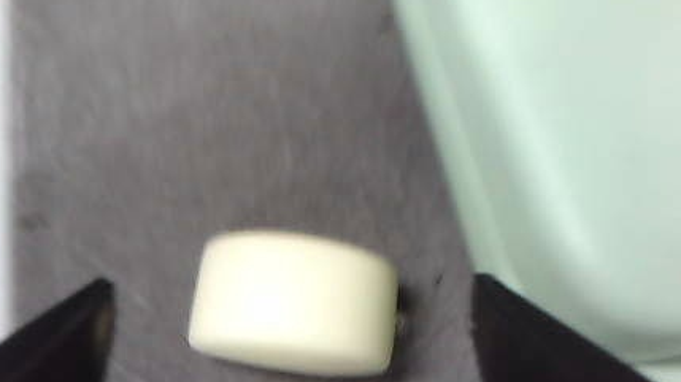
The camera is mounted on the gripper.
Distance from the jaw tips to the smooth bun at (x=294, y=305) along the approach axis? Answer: About 0.07 m
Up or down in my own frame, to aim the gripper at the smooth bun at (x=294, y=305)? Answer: Down
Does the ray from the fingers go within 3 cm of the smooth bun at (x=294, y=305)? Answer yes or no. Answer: No
